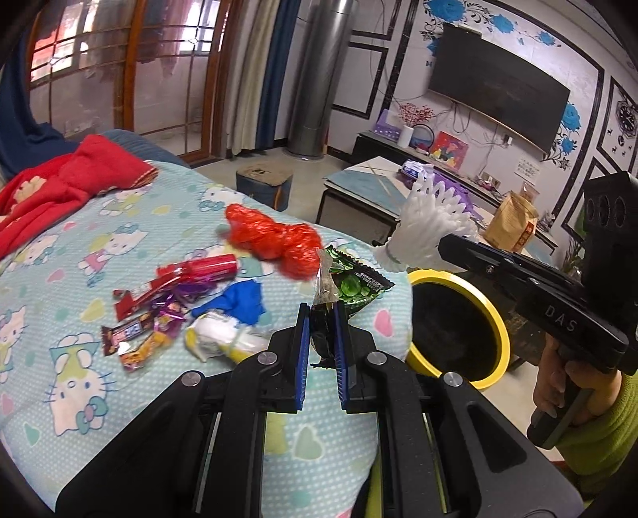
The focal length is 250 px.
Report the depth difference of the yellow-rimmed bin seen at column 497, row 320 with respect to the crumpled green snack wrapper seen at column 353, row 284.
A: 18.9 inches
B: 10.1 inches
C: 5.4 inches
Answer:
B
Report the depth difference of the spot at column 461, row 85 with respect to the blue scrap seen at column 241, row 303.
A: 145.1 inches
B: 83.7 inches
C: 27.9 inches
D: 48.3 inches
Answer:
D
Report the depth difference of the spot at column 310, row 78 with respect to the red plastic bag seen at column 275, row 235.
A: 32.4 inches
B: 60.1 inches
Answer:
B
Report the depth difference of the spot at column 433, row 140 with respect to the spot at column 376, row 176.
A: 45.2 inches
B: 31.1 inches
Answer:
B
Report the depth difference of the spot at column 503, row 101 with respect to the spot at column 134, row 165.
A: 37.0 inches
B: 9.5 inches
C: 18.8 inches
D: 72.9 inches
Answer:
A
